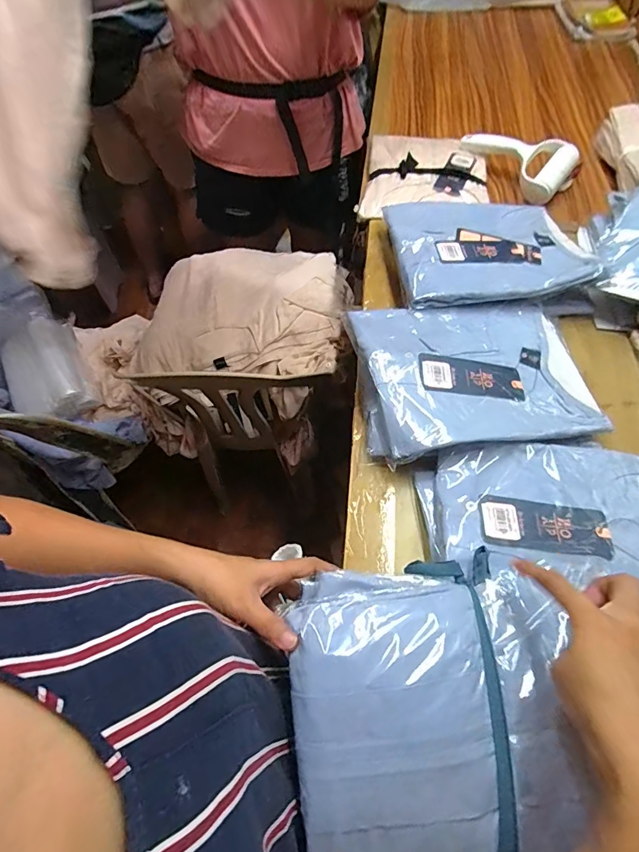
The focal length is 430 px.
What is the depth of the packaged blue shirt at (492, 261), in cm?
60.8
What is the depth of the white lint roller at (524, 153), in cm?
74.1
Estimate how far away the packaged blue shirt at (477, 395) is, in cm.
50.1
